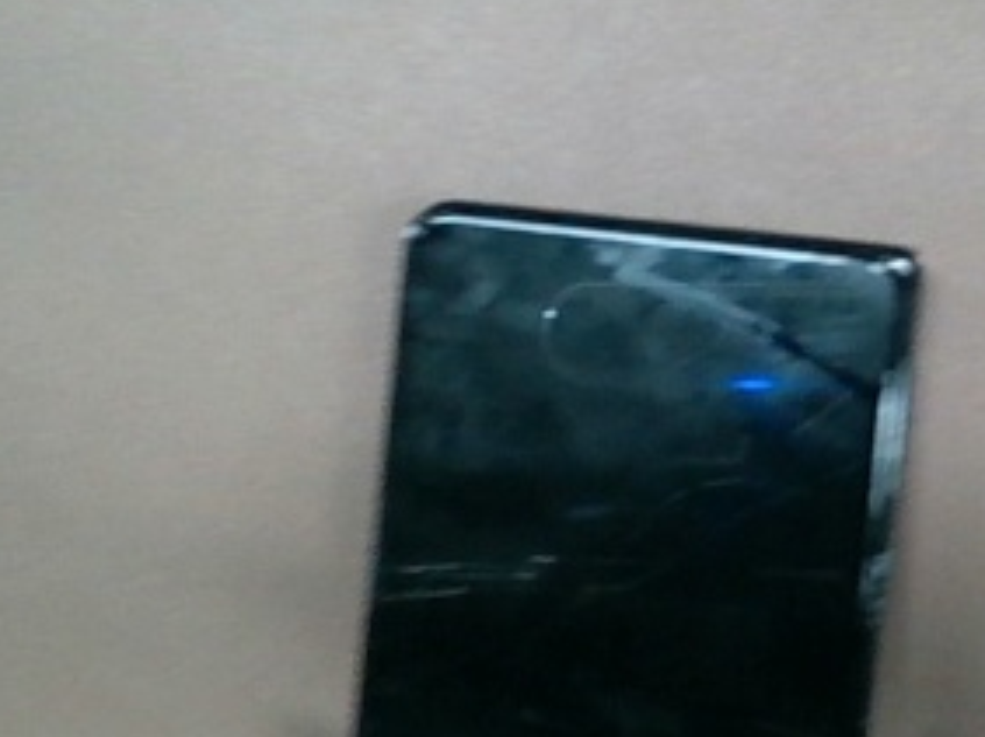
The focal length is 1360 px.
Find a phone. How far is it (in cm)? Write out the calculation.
Location: (644, 455)
Endpoints: (364, 675), (864, 728)
Apparent size = sqrt((864 - 364)^2 + (728 - 675)^2) = 503 px
Physical size ≈ 7.1 cm
Depth = focal length * physical size / apparent size = 1360 * 7.1 / 503 = 19.2 cm
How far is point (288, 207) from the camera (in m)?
0.200
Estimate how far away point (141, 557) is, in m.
0.203
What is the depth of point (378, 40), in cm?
19.8
